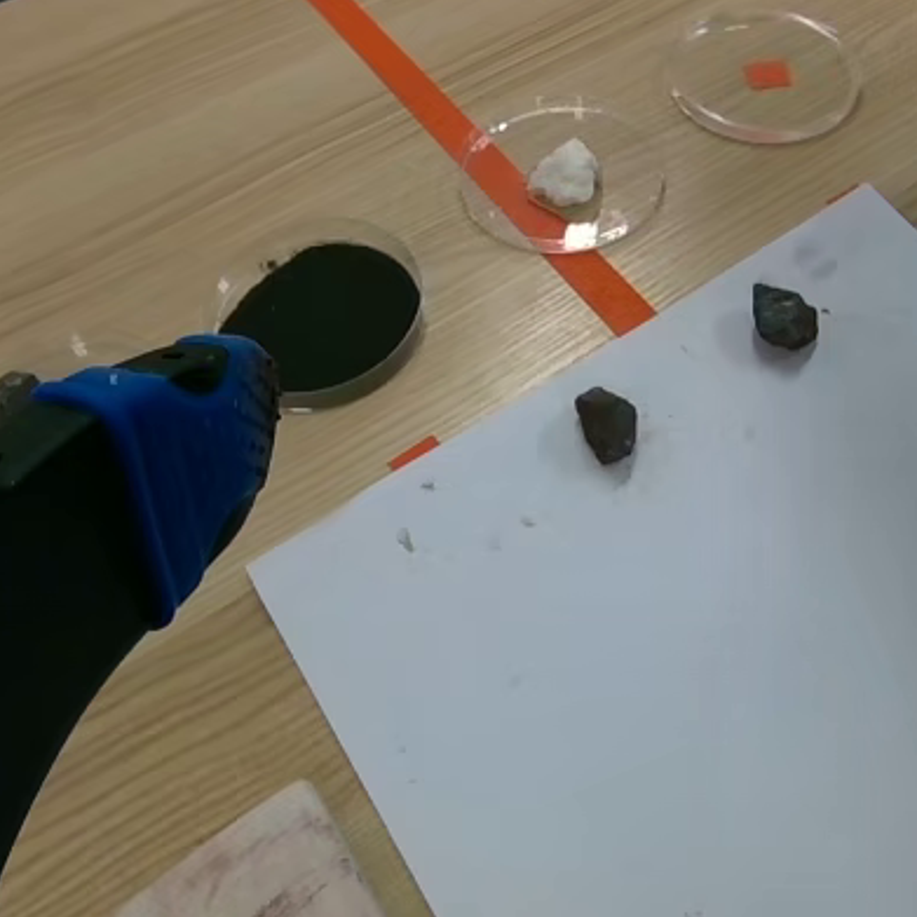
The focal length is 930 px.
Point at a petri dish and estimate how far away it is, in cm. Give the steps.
Pixel: (768, 76)
Opposite edges: (667, 77), (859, 77)
Apparent size = 859 - 667 = 192 px
Physical size ≈ 9.3 cm
Depth = focal length · physical size / apparent size = 930 · 9.3 / 192 = 45.0 cm
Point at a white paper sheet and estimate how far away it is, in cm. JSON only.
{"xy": [775, 669], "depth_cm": 29.4}
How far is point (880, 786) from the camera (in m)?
0.274
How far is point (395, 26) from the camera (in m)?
0.481
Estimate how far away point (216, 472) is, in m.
0.102
